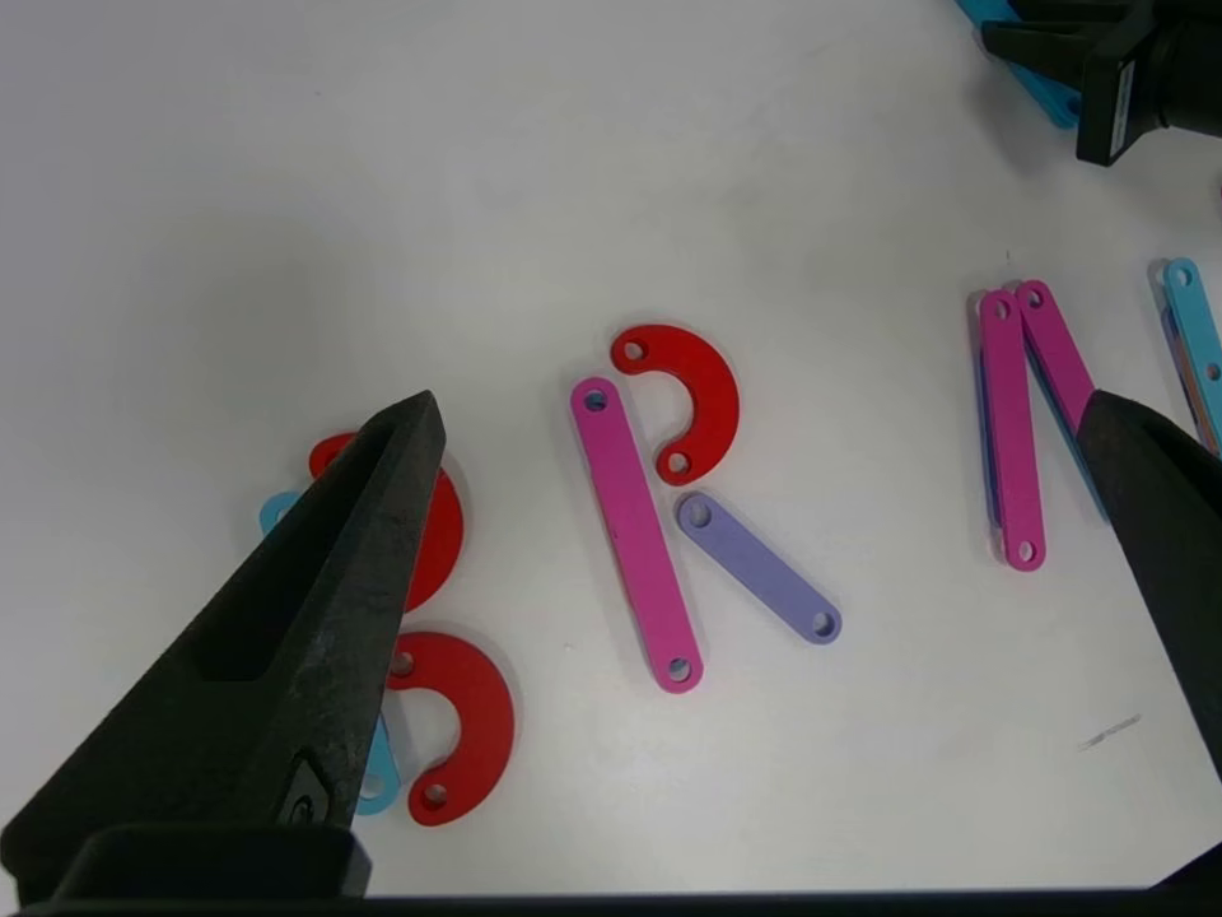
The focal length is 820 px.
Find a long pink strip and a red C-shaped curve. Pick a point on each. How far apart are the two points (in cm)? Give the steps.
Long pink strip: pixel (1008, 422), depth: about 37.6 cm
Red C-shaped curve: pixel (657, 348), depth: about 34.7 cm
Gap in the image plane: about 16.2 cm
Depth gap = 37.6 - 34.7 = 2.9 cm
Straight-line distance = sqrt(gap in the image plane^2 + depth gap^2) = sqrt(16.2^2 + 2.9^2) = 16.5 cm
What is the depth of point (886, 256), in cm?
38.3
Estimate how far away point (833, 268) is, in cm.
37.6
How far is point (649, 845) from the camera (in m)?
0.328
